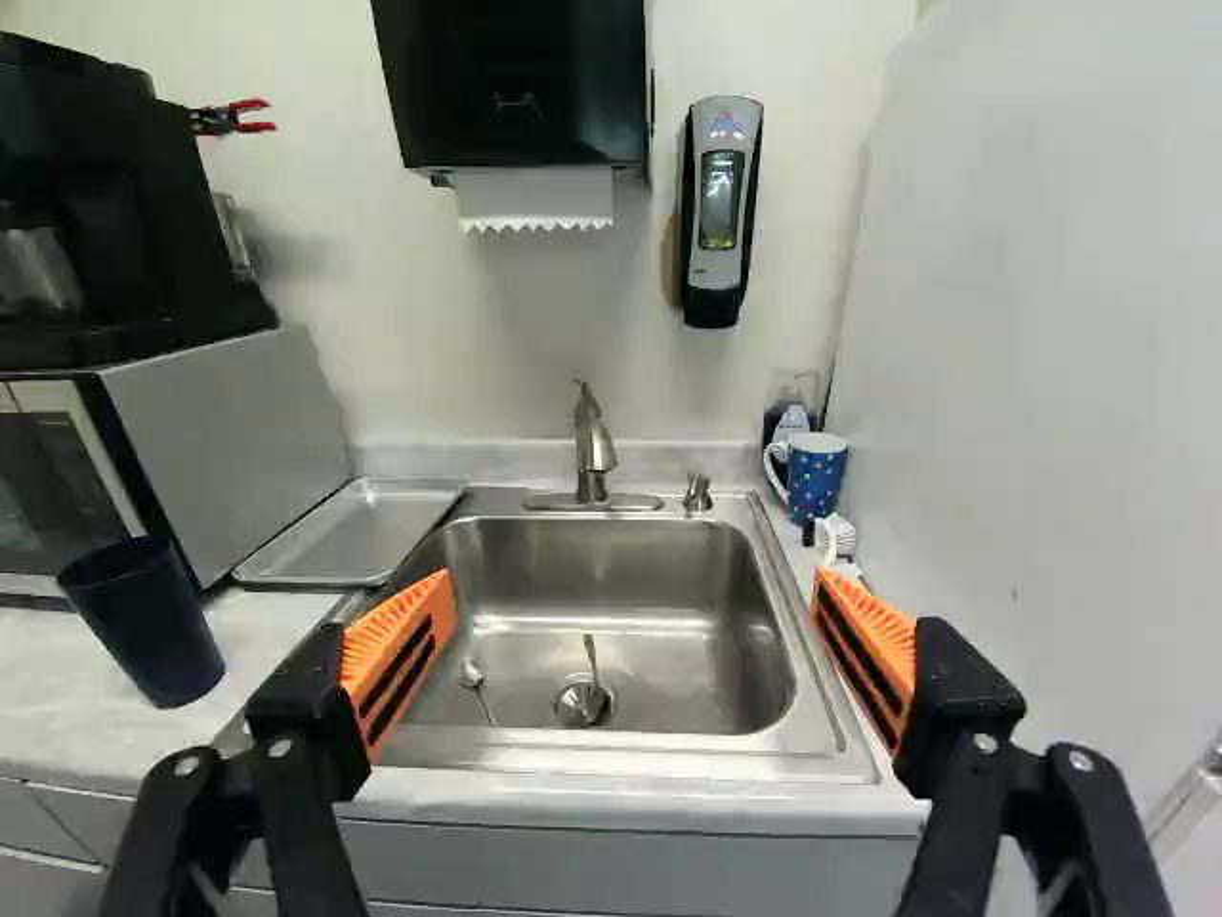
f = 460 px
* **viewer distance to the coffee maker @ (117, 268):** 54.3 cm
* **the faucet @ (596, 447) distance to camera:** 61.9 cm
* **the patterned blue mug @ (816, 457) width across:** 12.1 cm
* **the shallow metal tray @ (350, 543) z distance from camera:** 74.5 cm
